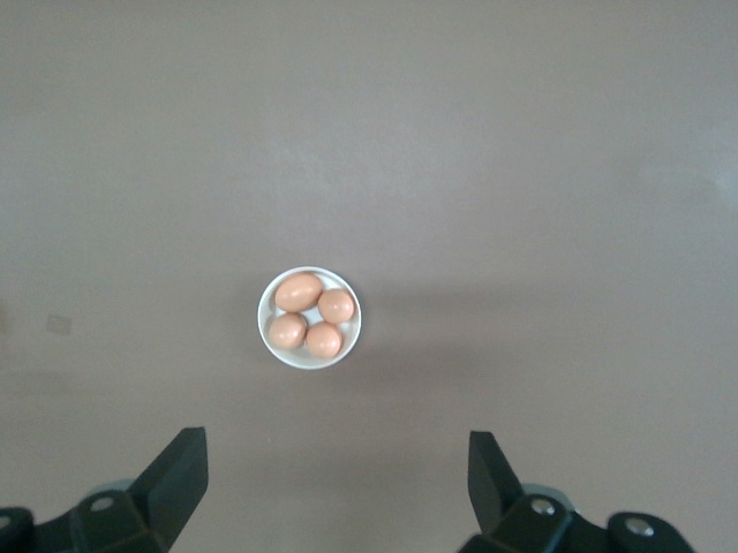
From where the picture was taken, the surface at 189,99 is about 52.7cm away.
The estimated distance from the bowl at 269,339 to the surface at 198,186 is 20.5cm.
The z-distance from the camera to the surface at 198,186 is 53.9cm.
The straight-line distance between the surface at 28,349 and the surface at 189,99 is 37.9cm.
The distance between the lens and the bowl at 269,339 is 52.1cm.
